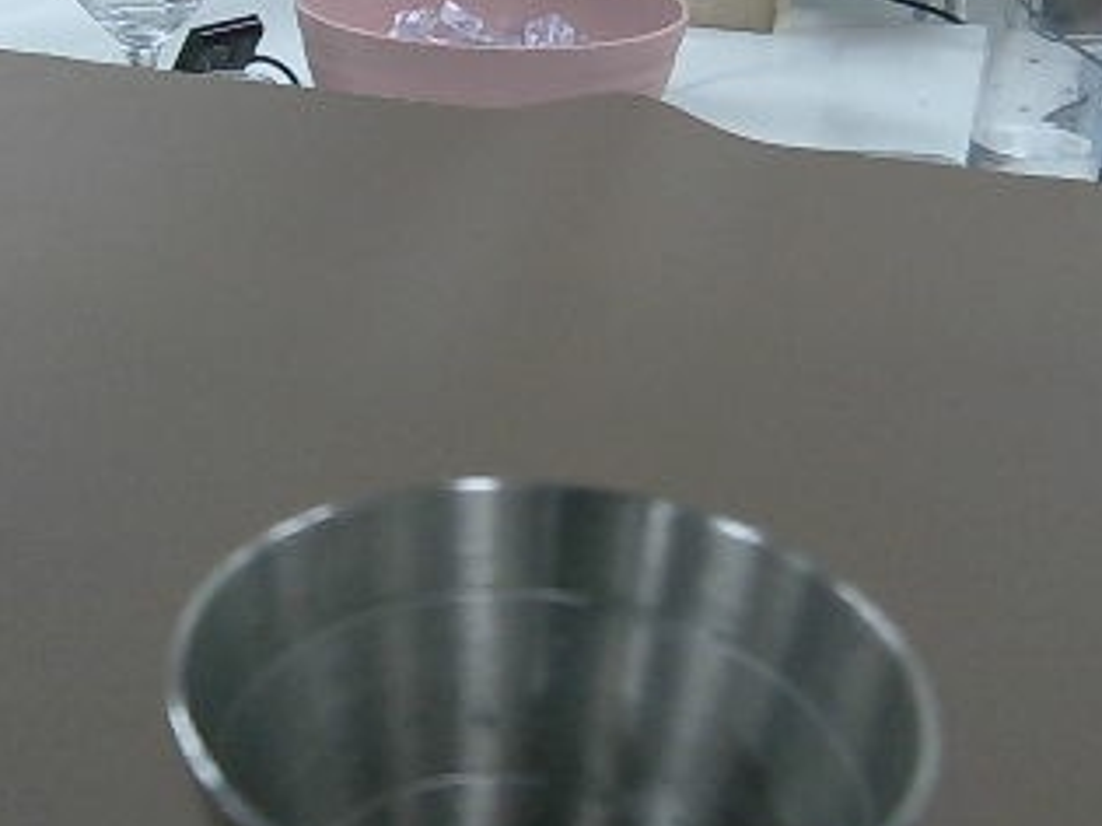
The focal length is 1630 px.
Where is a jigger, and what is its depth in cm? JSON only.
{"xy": [557, 757], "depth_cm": 12.4}
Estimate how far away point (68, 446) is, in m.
0.36
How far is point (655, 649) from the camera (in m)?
0.12
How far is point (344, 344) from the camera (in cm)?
41.8
